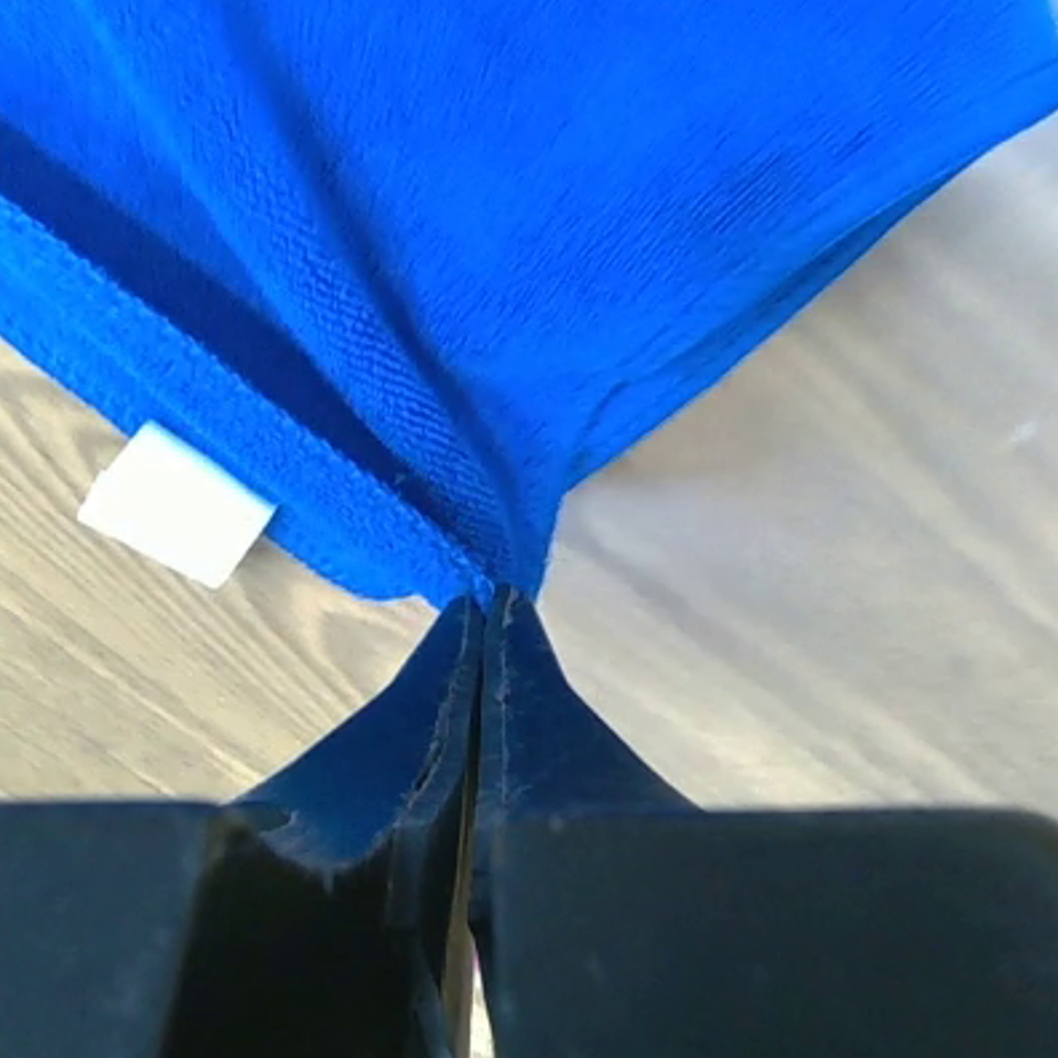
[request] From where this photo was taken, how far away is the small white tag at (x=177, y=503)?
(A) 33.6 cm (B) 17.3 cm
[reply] (B) 17.3 cm
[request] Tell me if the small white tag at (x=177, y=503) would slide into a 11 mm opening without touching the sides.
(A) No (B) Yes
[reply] (A) No
